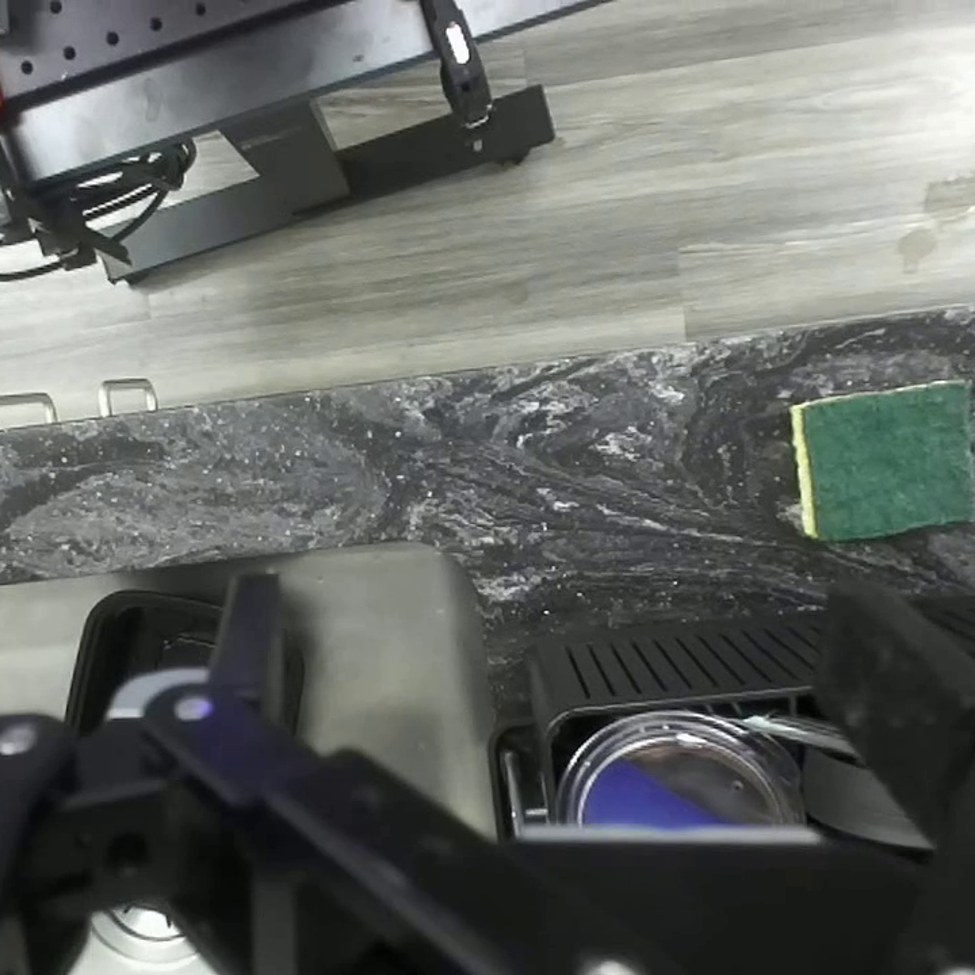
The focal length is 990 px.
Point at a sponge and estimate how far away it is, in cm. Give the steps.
Pixel: (887, 462)
Edges: (878, 392), (896, 535)
Size in pixels = √((896 − 878)² + (535 − 392)²) = 144 px
True size ≈ 7.3 cm
Distance from the camera = focal length × true size ÷ size in pixels = 990 × 7.3 ÷ 144 = 50.2 cm
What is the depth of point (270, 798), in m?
0.09
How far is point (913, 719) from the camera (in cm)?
13.3
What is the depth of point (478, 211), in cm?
139.6
